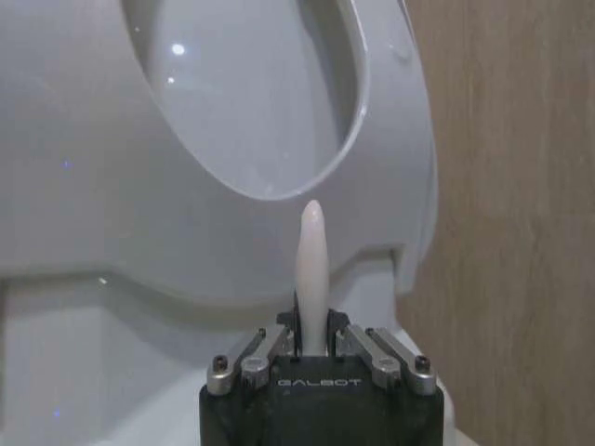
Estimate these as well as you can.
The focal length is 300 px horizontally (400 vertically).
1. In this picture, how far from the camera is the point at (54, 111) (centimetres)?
16.3
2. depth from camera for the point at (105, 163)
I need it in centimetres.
17.7
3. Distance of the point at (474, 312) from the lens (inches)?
22.0
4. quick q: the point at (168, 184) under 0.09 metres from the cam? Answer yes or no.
No.
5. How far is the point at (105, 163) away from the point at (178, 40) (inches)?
5.9
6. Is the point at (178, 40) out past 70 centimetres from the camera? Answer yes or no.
No.
